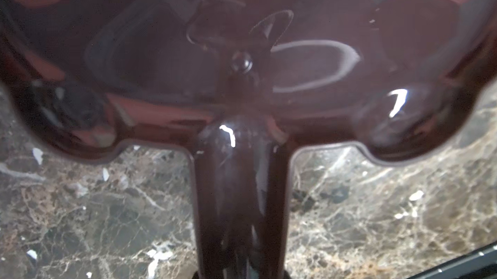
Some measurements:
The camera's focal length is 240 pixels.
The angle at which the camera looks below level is 69°.
